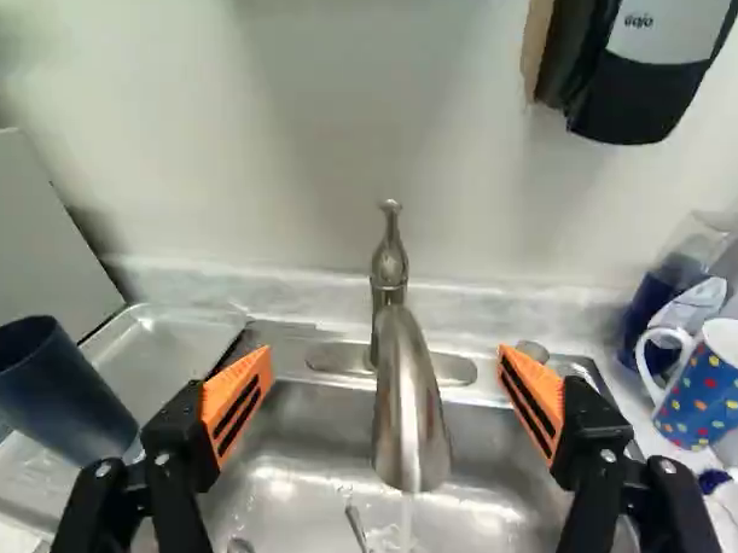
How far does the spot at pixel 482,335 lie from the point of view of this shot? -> Approx. 463 millimeters.
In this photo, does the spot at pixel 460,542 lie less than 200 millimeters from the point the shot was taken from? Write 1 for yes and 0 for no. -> 0
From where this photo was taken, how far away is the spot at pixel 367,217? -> Approx. 425 millimeters.
